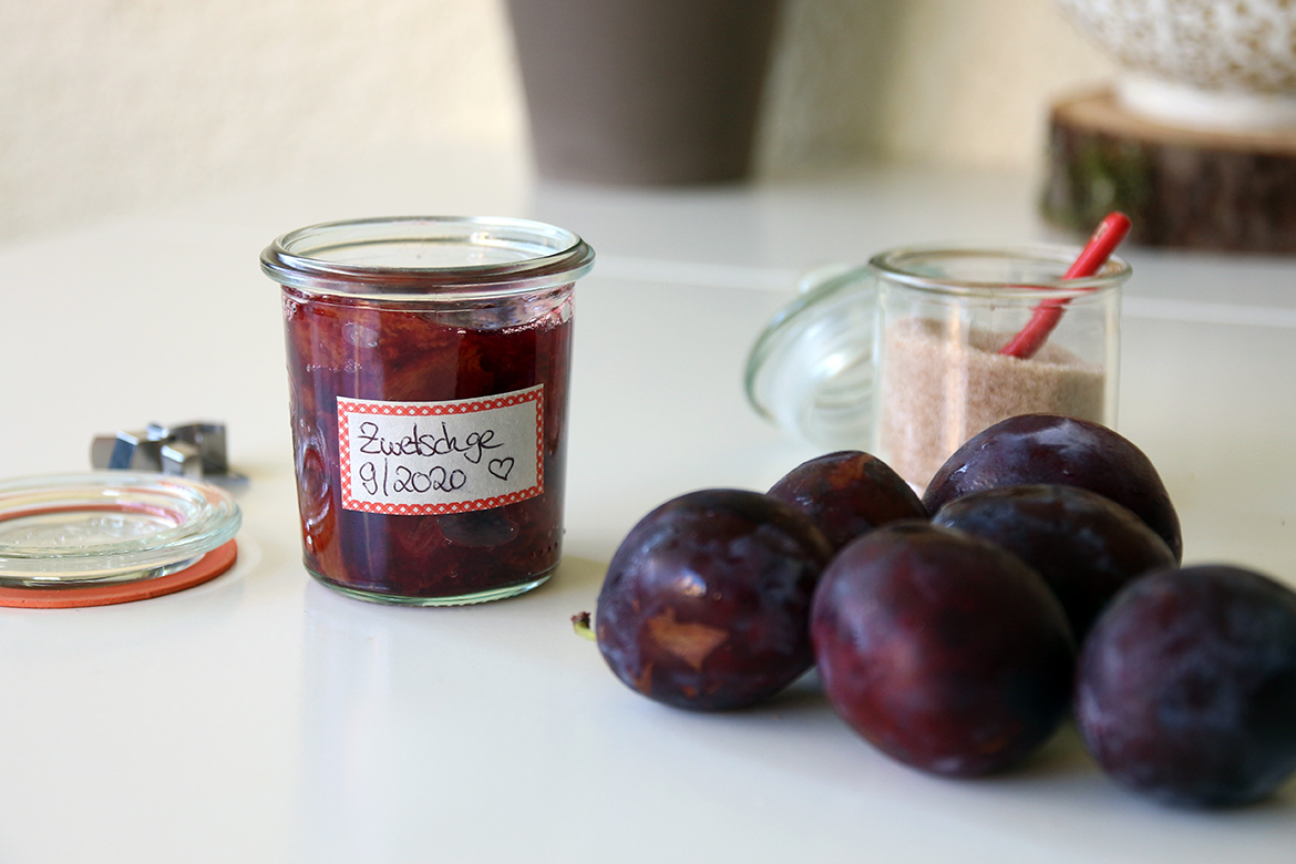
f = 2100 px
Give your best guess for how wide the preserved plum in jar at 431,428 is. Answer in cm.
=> Around 7.3 cm, I'd say.
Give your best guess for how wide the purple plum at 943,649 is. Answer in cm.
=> I'd put it at 4.8 cm.
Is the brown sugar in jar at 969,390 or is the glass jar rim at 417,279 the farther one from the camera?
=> The brown sugar in jar is the more distant one.
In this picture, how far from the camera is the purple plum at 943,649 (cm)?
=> I'd say 35.9 cm.
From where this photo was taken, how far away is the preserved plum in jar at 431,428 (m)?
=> It's about 0.431 m away.
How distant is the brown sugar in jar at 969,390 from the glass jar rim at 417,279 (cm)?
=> They're about 14.8 cm apart.
